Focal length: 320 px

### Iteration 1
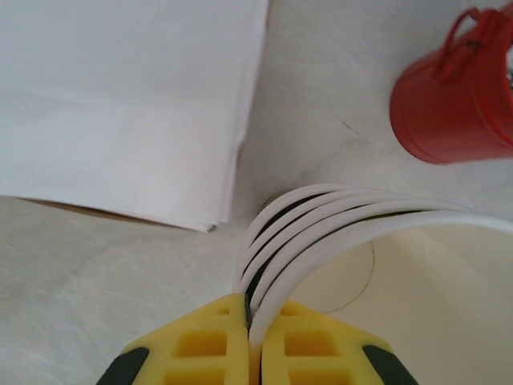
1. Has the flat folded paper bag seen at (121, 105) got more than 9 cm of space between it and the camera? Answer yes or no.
yes
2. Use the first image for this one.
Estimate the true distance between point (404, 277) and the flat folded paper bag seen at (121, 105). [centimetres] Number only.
17.7
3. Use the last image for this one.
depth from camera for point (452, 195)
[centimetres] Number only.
26.6

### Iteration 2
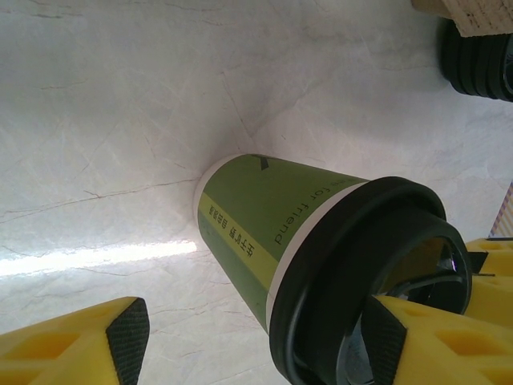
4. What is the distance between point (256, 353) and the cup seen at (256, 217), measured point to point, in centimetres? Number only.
19.7
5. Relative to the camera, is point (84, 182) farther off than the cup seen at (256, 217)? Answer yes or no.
yes
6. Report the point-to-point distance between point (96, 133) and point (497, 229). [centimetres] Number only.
61.8
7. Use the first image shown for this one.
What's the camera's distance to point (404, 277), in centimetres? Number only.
13.4

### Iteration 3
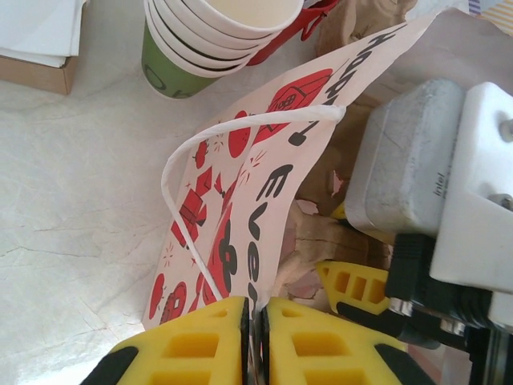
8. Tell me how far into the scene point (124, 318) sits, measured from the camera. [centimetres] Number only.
29.8
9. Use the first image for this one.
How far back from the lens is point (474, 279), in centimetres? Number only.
11.6

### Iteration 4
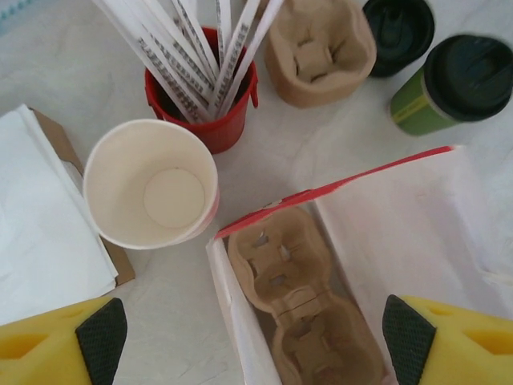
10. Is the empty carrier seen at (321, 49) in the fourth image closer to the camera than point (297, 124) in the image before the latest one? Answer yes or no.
no
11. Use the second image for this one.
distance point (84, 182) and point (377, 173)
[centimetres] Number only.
23.3
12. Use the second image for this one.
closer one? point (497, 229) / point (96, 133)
point (96, 133)
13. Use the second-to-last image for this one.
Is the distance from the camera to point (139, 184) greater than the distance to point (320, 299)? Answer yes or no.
yes
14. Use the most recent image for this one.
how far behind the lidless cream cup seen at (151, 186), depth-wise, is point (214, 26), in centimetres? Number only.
9.7
